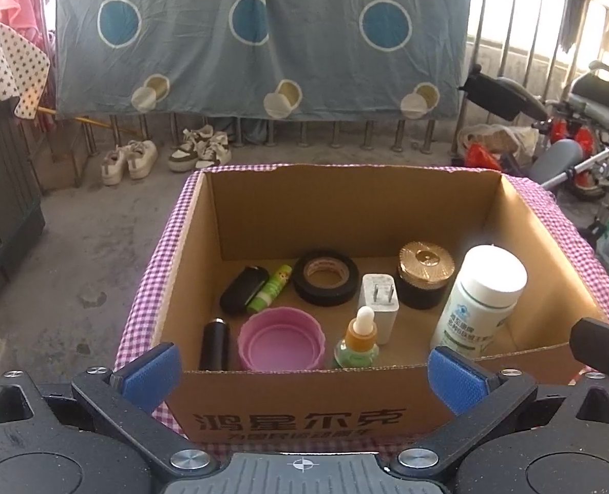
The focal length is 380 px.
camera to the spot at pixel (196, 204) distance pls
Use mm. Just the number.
304
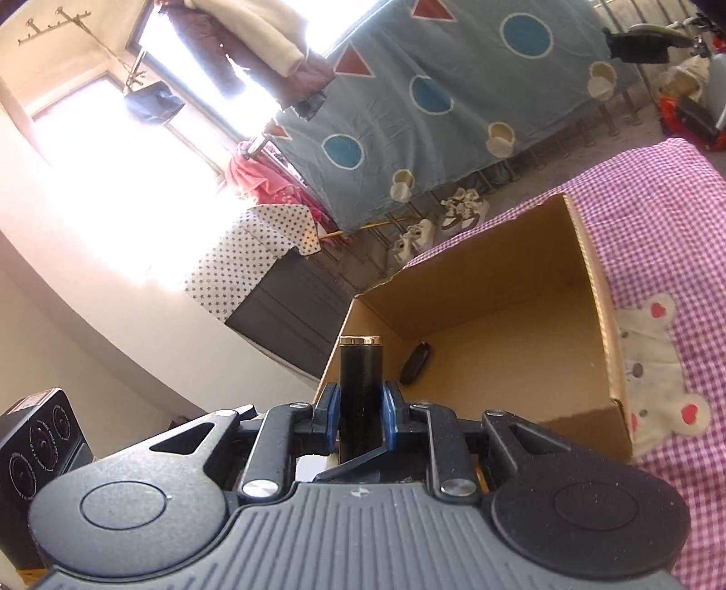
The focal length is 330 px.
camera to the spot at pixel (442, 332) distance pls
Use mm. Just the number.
448
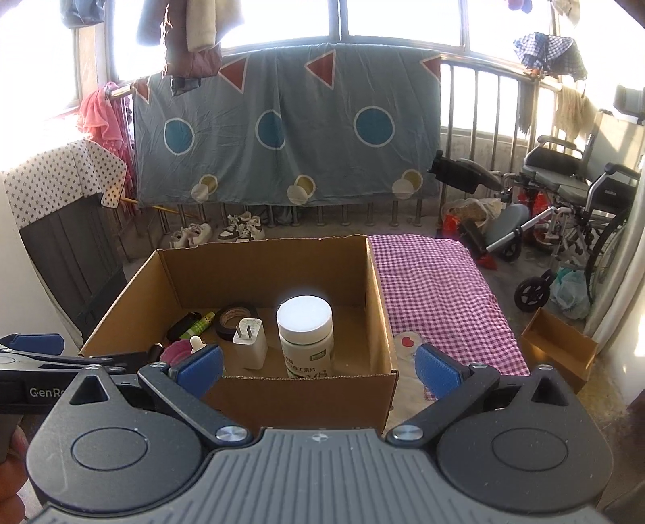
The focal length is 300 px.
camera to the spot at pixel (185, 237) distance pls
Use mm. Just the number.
1592
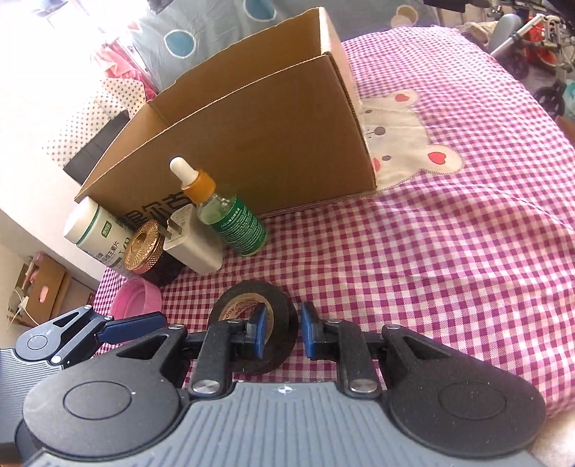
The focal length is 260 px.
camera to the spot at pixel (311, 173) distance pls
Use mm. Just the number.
188
